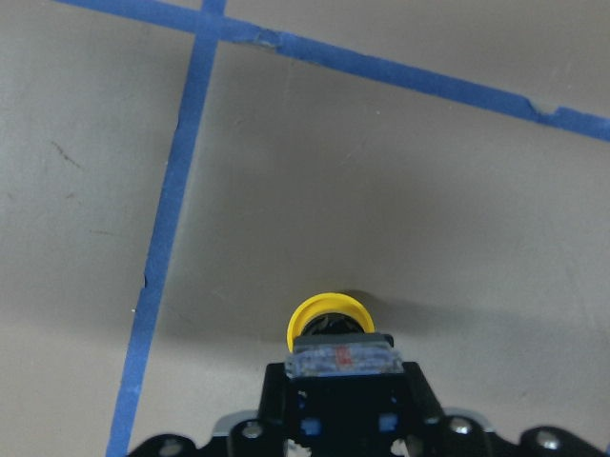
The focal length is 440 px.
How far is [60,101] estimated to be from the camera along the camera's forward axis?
199mm

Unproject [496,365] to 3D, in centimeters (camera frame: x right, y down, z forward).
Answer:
(9.1, 6.5, 21.4)

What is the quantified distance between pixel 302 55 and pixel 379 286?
11.2 cm

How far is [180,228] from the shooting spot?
0.205 meters

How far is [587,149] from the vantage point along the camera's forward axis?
205 millimetres

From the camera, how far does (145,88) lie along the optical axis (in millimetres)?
199

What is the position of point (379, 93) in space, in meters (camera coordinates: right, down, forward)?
(0.033, -0.062, 0.201)

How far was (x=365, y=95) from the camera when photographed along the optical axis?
0.201m

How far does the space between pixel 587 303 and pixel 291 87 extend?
174 mm

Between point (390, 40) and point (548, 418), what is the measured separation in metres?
0.197

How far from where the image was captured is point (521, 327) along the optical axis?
0.213m

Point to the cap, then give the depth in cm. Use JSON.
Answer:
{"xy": [329, 321], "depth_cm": 18.4}

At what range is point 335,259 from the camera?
0.682 feet

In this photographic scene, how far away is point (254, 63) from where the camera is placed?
199 mm

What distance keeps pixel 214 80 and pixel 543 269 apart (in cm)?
17.7
